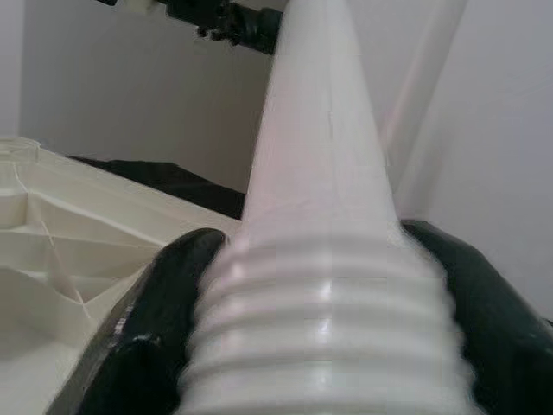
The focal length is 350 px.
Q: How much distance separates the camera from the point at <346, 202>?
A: It's 67 mm away.
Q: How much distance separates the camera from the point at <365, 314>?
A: It's 57 mm away.
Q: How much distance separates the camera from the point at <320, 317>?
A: It's 56 mm away.
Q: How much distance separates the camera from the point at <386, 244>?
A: It's 64 mm away.
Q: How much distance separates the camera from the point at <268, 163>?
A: It's 77 mm away.
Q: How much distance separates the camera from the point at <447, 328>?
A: It's 60 mm away.
